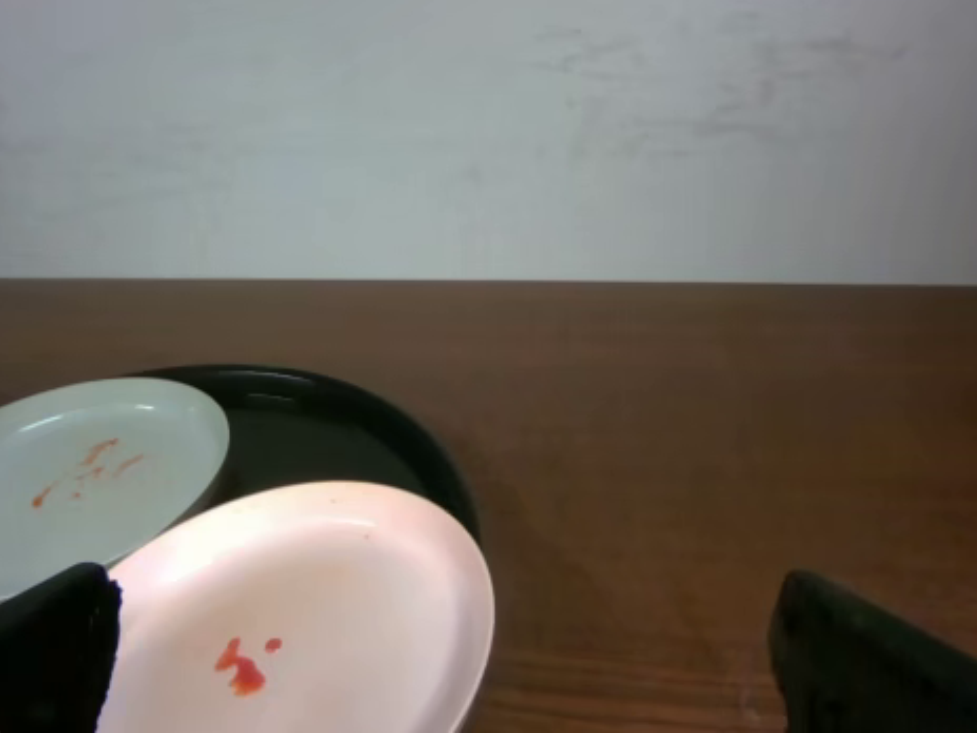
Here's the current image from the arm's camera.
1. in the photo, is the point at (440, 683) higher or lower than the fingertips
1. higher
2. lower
2
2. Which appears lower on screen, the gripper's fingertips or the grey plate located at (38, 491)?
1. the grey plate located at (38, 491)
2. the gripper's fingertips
2
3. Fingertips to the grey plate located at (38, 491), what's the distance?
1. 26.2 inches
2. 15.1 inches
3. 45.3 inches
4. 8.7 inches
2
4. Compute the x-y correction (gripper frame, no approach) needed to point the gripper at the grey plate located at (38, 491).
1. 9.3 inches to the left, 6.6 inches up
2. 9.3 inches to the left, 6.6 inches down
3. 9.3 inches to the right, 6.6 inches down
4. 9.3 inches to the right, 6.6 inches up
2
